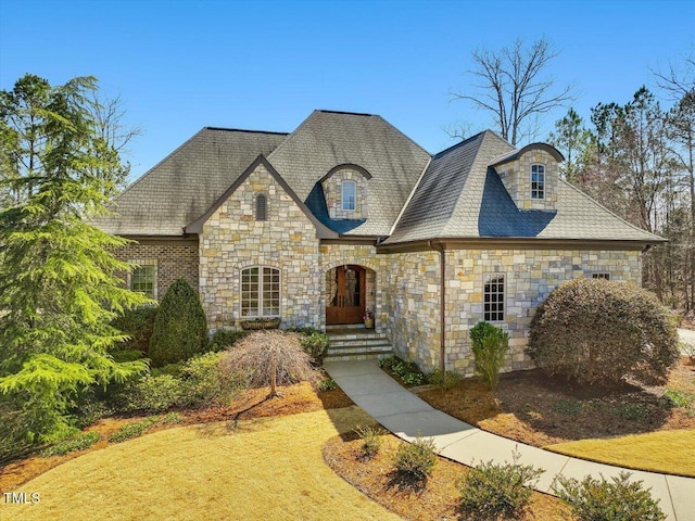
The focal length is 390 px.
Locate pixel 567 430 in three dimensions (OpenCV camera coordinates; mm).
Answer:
(4199, 3245, 7516)

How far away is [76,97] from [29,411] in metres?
6.14

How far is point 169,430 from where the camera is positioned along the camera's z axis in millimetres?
7742

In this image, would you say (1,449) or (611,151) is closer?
(1,449)

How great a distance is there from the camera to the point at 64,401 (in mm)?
7770

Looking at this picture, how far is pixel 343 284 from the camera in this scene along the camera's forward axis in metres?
14.9

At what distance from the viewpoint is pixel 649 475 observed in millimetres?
5996

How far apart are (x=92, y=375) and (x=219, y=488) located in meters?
4.22

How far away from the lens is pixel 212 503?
5.40 m

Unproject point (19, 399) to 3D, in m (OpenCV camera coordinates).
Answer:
(-6.13, 2.60, 7.34)

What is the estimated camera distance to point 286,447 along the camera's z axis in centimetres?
700

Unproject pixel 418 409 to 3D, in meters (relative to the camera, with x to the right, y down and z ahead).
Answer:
(1.60, 3.35, 8.84)

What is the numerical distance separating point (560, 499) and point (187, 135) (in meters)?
16.5

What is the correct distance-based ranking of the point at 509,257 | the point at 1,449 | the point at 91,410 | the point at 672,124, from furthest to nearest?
the point at 672,124 → the point at 509,257 → the point at 91,410 → the point at 1,449

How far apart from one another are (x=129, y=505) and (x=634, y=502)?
21.0ft

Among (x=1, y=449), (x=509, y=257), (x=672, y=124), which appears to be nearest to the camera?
(x=1, y=449)

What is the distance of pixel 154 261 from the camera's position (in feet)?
42.4

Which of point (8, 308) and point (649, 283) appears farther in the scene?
point (649, 283)

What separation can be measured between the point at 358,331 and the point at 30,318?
9091 mm

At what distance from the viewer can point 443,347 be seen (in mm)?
10234

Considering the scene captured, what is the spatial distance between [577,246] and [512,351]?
3626 millimetres

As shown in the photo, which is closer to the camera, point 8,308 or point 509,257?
point 8,308

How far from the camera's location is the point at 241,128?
16969 millimetres
